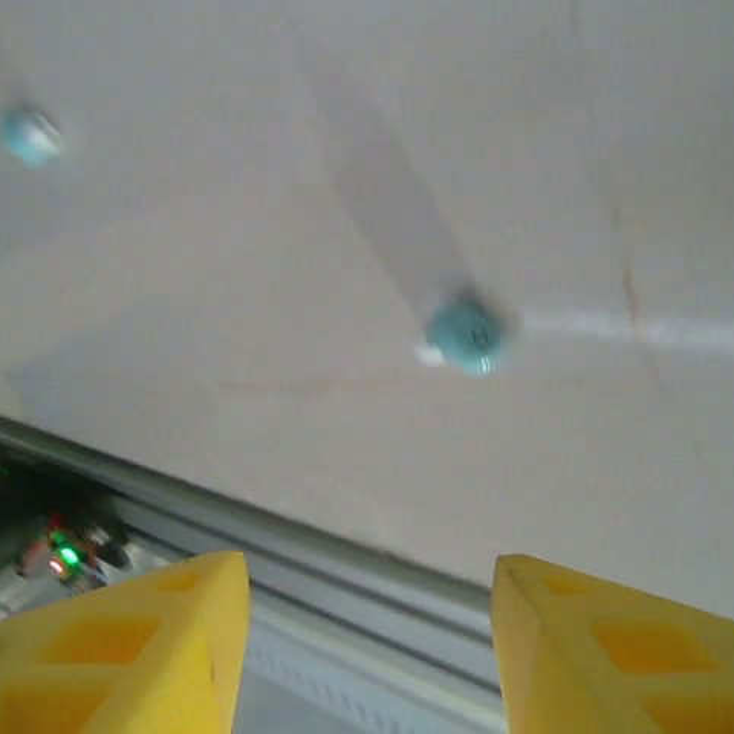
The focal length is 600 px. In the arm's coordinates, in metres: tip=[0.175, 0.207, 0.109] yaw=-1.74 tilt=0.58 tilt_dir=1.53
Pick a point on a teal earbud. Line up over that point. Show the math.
Teal earbud: at (465, 334)
Where the gripper would land: (558, 347)
Gap right in the picture ~ -0.023 m
Gap up in the picture ~ 0.000 m
Picture right, in the arm's axes = (cos(yaw), sin(yaw)) = (cos(-1.74), sin(-1.74)) = (-0.168, -0.986)
Picture up, in the arm's axes = (-sin(yaw), cos(yaw)) = (0.986, -0.168)
Move = gap right * picture right + gap up * picture up = -0.023 * (-0.168, -0.986) + 0.000 * (0.986, -0.168) = (0.004, 0.023) m
New position = tip + move = (0.175, 0.207) + (0.004, 0.023) = (0.179, 0.230) m
Distance to move = sqrt(0.004**2 + 0.023**2) = 0.023 m
Lined up to begin with (within 0.02 m)? 0.023 >= 0.02, so no
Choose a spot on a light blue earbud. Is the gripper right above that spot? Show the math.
Light blue earbud: at (31, 133)
Where the gripper would land: (558, 347)
Gap right in the picture ~ -0.213 m
Gap up in the picture ~ 0.037 m
Picture right, in the arm's axes = (cos(yaw), sin(yaw)) = (cos(-1.74), sin(-1.74)) = (-0.168, -0.986)
Picture up, in the arm's axes = (-sin(yaw), cos(yaw)) = (0.986, -0.168)
Move = gap right * picture right + gap up * picture up = -0.213 * (-0.168, -0.986) + 0.037 * (0.986, -0.168) = (0.072, 0.204) m
New position = tip + move = (0.175, 0.207) + (0.072, 0.204) = (0.247, 0.411) m
Distance to move = sqrt(0.072**2 + 0.204**2) = 0.216 m
Lined up (within 0.02 m)? 0.216 >= 0.02, so no
